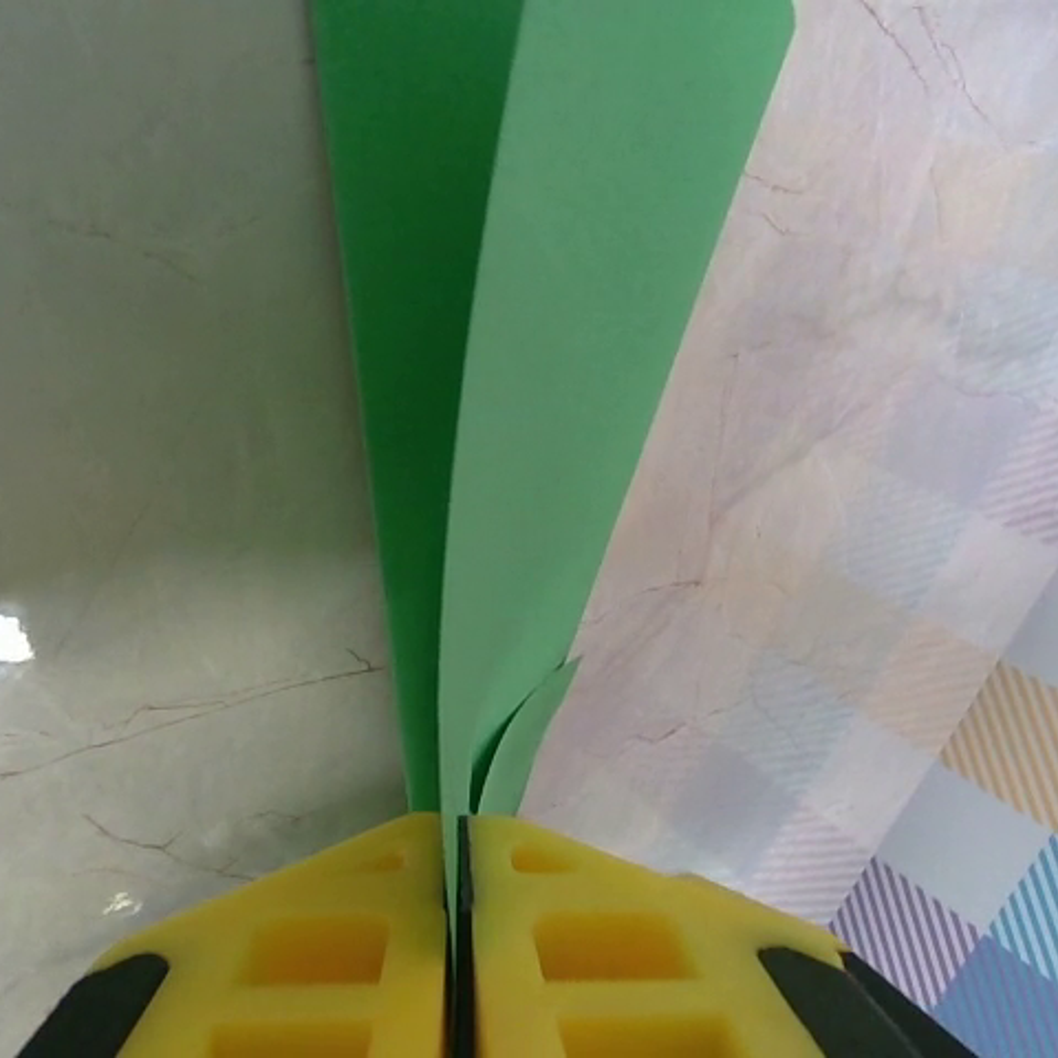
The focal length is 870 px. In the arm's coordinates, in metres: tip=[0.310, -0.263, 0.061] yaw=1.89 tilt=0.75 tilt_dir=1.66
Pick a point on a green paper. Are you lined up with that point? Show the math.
Green paper: at (411, 71)
Spot straight below the gripper: (246, 659)
Offset right in the image ~ 0.030 m
Offset up in the image ~ 0.070 m
Image right, in the arm's axes = (cos(yaw), sin(yaw)) = (cos(1.89), sin(1.89)) = (-0.314, 0.949)
Image up, in the arm's axes = (-sin(yaw), cos(yaw)) = (-0.949, -0.314)
Move = offset right * image right + offset up * image up = 0.030 * (-0.314, 0.949) + 0.070 * (-0.949, -0.314) = (-0.076, 0.006) m
New position = tip + move = (0.310, -0.263) + (-0.076, 0.006) = (0.234, -0.257) m
Length of the move = sqrt((-0.076)**2 + 0.006**2) = 0.076 m
Lined up (within 0.02 m)? 0.076 >= 0.02, so no
